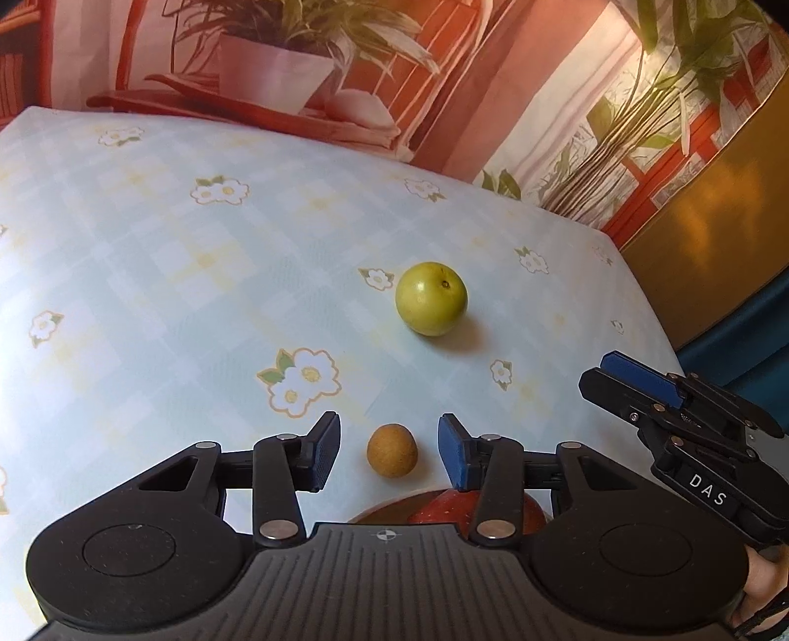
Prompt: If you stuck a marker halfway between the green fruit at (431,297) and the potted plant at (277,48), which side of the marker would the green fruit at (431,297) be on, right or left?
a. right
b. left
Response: a. right

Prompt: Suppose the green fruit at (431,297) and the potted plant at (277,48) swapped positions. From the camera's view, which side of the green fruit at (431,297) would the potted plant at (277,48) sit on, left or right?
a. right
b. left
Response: a. right

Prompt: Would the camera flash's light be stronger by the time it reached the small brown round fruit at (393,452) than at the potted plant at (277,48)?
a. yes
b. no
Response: a. yes

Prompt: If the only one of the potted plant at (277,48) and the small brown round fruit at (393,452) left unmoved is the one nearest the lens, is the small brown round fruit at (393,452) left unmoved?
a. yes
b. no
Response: a. yes

